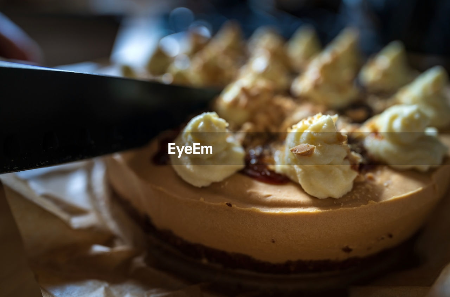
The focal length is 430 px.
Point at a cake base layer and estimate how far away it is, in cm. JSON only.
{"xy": [263, 271], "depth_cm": 24.3}
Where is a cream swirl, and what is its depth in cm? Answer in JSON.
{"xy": [318, 157], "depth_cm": 21.8}
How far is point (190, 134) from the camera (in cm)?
23.3
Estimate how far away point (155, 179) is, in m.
0.244
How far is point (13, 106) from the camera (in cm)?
20.3
